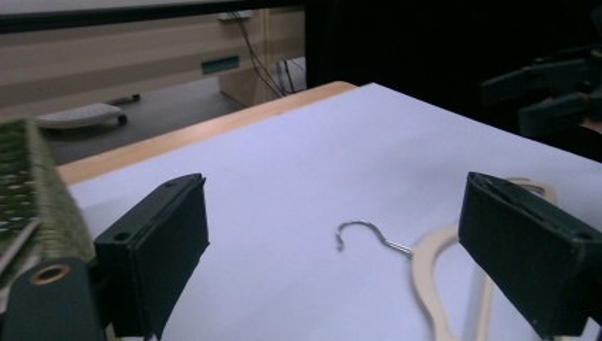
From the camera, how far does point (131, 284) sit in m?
0.063

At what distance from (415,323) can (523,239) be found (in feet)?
0.739

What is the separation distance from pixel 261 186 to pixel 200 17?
1266mm

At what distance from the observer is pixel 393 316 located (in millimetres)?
266

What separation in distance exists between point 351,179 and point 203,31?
1296 mm

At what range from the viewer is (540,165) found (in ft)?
1.502

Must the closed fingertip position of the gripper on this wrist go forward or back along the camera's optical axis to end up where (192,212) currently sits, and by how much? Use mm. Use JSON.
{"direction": "back", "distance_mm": 27}

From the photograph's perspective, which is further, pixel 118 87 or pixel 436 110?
pixel 118 87

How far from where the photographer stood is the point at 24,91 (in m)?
1.111

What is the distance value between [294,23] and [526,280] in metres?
1.822

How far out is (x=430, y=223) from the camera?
35.9cm

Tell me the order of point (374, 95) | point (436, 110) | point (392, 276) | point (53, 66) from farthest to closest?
point (53, 66), point (374, 95), point (436, 110), point (392, 276)

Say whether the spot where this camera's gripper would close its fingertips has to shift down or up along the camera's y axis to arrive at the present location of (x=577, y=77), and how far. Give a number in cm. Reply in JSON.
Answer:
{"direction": "up", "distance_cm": 9.1}

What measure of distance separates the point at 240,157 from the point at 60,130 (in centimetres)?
173.3

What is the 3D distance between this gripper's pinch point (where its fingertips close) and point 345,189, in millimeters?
296

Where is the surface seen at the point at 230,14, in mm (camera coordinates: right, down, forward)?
(-336, -740, 1458)

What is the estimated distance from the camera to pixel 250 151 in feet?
1.550

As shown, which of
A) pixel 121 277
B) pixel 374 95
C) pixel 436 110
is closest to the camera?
pixel 121 277

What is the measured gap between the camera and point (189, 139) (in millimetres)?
529

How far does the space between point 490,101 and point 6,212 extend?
52.0 centimetres

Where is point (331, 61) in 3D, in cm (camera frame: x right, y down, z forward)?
(14.2, -51.5, 145.7)

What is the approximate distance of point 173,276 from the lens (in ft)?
0.253

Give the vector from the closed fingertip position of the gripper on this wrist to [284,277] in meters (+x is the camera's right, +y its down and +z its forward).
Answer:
(-0.026, 0.095, 0.181)

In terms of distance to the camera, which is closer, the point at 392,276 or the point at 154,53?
the point at 392,276

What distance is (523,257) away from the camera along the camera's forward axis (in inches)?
2.84

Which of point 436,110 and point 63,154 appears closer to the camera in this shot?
point 436,110

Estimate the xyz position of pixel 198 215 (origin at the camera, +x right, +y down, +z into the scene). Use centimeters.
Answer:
(-3.1, 1.3, 9.1)
